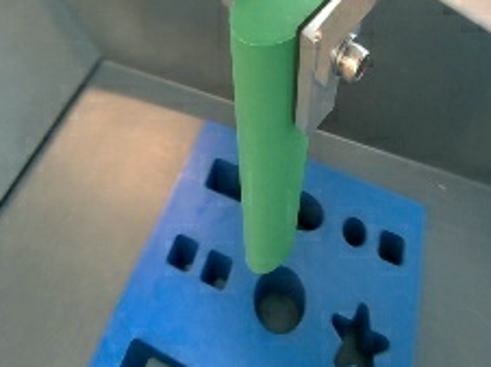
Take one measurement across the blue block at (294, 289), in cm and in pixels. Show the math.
Real size ≈ 23.5 cm
Opposite edges: (133, 277), (415, 298)
Apparent size = √((415 - 133)² + (298 - 277)²) = 283 px
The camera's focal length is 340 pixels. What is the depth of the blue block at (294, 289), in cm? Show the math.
Distance = focal length × real size / apparent size = 340 × 23.5 / 283 = 28.2 cm
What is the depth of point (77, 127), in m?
0.422
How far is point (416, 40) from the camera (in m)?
0.343
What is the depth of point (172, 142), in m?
0.413
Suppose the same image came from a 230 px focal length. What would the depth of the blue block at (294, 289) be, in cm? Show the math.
Distance = focal length × real size / apparent size = 230 × 23.5 / 283 = 19.1 cm
